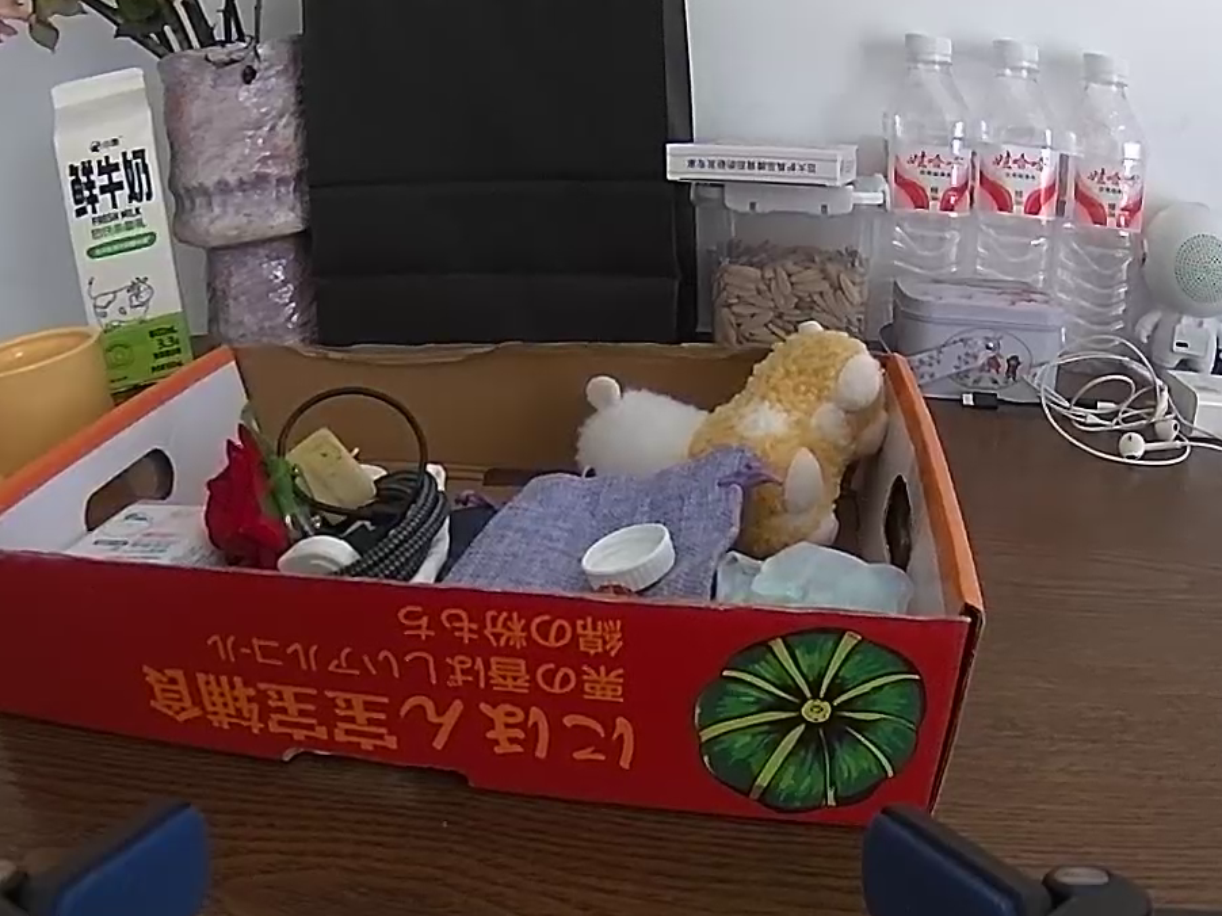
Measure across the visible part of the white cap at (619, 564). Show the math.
Real size ~ 3.0 cm
Endpoints: (584, 576), (674, 546)
Size in pixels = sqrt((674 - 584)**2 + (576 - 546)**2) = 95 px
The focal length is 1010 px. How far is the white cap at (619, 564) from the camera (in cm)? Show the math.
Distance from the camera = focal length * real size / size in pixels = 1010 * 3.0 / 95 = 31.9 cm
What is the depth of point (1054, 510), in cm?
43.7
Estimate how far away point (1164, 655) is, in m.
0.324
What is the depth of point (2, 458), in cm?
49.7
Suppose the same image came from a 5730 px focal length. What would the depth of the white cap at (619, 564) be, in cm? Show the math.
Distance from the camera = focal length * real size / size in pixels = 5730 * 3.0 / 95 = 180.9 cm
